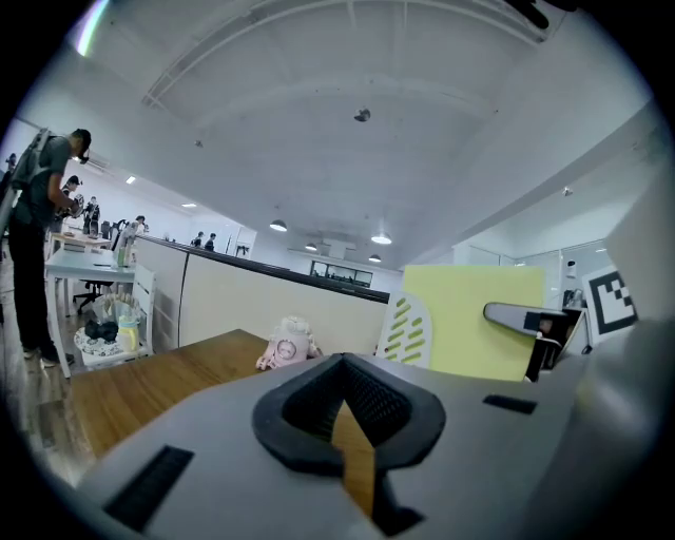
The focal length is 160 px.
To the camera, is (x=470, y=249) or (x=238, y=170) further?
(x=238, y=170)

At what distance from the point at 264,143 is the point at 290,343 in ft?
13.320

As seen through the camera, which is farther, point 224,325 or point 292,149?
point 292,149

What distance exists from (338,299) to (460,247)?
3.408 meters

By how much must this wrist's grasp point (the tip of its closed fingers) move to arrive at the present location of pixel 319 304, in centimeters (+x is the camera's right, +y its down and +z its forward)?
(-8.7, 6.6, 46.4)

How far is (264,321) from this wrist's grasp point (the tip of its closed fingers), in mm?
602

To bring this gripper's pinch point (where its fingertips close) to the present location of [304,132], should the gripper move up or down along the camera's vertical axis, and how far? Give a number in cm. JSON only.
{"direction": "up", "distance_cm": 266.5}

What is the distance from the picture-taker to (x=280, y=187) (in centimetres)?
433.1

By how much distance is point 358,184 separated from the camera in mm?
3664

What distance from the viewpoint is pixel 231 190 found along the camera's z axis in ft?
13.088

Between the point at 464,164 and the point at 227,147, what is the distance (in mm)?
5065

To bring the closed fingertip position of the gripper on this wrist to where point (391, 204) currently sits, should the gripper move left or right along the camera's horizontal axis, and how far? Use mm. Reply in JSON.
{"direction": "right", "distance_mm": 1420}

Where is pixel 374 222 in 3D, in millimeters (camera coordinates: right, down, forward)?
(1194, -1735, 5317)

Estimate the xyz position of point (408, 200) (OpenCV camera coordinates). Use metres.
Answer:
(1.786, -1.866, 3.789)

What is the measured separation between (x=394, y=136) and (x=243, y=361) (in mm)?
3315

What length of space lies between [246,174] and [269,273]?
16.398 feet

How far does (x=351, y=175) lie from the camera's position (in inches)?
134.19

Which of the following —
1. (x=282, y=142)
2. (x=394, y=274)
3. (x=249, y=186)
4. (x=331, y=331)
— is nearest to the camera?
(x=331, y=331)

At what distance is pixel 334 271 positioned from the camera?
701.5cm

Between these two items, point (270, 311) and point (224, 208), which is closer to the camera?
point (270, 311)

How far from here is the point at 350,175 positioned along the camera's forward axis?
341.6cm

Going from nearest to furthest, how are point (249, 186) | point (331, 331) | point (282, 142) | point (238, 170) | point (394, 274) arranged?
1. point (331, 331)
2. point (282, 142)
3. point (238, 170)
4. point (249, 186)
5. point (394, 274)

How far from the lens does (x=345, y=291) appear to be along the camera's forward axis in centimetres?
57.7

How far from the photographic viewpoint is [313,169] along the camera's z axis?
11.174ft

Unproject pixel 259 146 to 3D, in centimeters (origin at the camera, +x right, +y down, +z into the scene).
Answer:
(-179.3, -281.1, 277.9)

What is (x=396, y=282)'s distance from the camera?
6.887 metres

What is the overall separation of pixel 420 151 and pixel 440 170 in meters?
0.618
